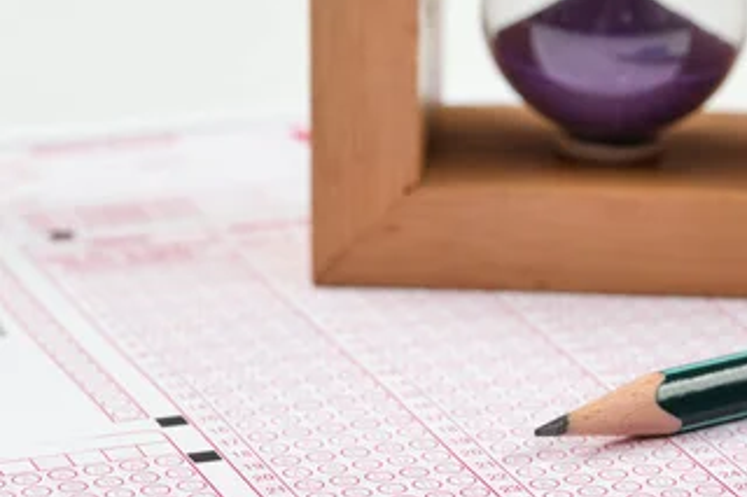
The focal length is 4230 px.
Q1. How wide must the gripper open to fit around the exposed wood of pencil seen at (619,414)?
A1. 0.6 cm

